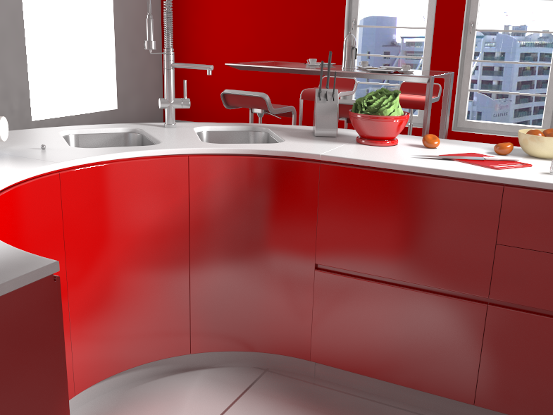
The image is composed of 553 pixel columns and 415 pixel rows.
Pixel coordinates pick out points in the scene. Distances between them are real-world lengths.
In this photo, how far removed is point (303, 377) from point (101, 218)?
0.98 m

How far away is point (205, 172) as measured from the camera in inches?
86.0

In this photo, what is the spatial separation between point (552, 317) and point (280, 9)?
605 cm

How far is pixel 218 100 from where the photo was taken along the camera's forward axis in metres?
7.94

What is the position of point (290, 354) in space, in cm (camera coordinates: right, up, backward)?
(5, -55, -236)

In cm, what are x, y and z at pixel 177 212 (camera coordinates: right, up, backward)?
(-35, -2, -219)

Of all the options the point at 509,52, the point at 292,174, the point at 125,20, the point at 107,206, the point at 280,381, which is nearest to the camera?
the point at 107,206

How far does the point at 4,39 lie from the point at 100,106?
1.76 metres

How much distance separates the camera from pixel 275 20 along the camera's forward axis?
7.34 m

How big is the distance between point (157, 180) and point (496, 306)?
1.19m

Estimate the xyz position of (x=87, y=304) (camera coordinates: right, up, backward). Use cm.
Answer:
(-62, -32, -205)

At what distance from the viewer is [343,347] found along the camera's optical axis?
2253 millimetres

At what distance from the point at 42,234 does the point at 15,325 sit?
0.85 m

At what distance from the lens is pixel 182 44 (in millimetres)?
7986

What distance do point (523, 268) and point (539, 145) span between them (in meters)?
0.48

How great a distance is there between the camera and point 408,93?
5868 millimetres

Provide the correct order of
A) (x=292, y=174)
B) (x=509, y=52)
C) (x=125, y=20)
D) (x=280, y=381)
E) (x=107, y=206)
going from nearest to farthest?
1. (x=107, y=206)
2. (x=292, y=174)
3. (x=280, y=381)
4. (x=509, y=52)
5. (x=125, y=20)

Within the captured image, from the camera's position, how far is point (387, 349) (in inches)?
85.6

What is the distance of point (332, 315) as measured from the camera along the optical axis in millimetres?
2243

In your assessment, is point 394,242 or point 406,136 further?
point 406,136

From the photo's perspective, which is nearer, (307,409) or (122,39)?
(307,409)

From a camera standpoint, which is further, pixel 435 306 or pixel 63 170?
pixel 435 306

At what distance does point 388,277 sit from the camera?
2109mm
